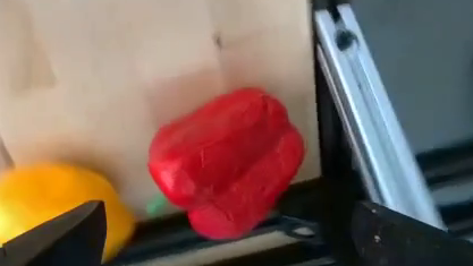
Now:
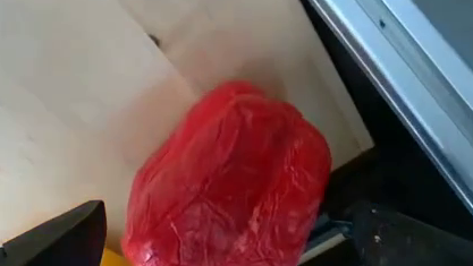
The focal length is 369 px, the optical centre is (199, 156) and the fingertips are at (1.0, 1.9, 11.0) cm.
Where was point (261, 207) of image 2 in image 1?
[255, 168]
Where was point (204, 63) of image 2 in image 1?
[239, 71]
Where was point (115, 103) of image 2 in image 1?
[166, 71]
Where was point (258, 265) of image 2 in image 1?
[238, 208]
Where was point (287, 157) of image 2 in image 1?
[281, 143]
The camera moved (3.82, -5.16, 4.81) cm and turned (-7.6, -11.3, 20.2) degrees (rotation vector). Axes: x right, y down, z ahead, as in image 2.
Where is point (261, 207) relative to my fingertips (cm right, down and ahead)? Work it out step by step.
Same point in image 1: (255, 168)
Lens distortion: small
With the camera's turn undone = (255, 168) rotated by (7.6, 11.3, -20.2) degrees = (324, 85)
Parallax in y = 85 - 207 = -122 px
Pixels from centre = 85 - 156 = -71 px
Depth = (focal length * move down - pixels from centre * move ahead) / parallax = (369 * (-5.16) - (-71) * 4.81) / (-122) = (-1904.04 - (-341.51)) / (-122) = -1562.53 / (-122) = 12.8 cm
Right of the camera = (x - centre x) * depth / focal length = (261 - 199) * 12.8 / 369 = 2.2 cm
Down from the camera = (y - centre y) * depth / focal length = (207 - 156) * 12.8 / 369 = 1.8 cm
From the fingertips = (right, down, depth) - fingertips = (2.2, 1.8, 12.8) - (1.0, 1.9, 11.0) = (1.2, -0.1, 1.8) cm
Would the fingertips close on that exact spot? no
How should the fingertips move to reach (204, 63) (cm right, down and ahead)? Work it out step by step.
Same point in image 1: (239, 71)
Lens distortion: small
With the camera's turn undone = (239, 71) rotated by (7.6, 11.3, -20.2) degrees = (273, -8)
Parallax in y = -8 - 63 = -71 px
Pixels from centre = -8 - 156 = -164 px
Depth = (focal length * move down - pixels from centre * move ahead) / parallax = (369 * (-5.16) - (-164) * 4.81) / (-71) = (-1904.04 - (-788.84)) / (-71) = -1115.2 / (-71) = 15.7 cm
Right of the camera = (x - centre x) * depth / focal length = (204 - 199) * 15.7 / 369 = 0.2 cm
Down from the camera = (y - centre y) * depth / focal length = (63 - 156) * 15.7 / 369 = -4.0 cm
From the fingertips = (right, down, depth) - fingertips = (0.2, -4.0, 15.7) - (1.0, 1.9, 11.0) = (-0.8, -5.9, 4.7) cm
Would the fingertips close on that exact spot? no
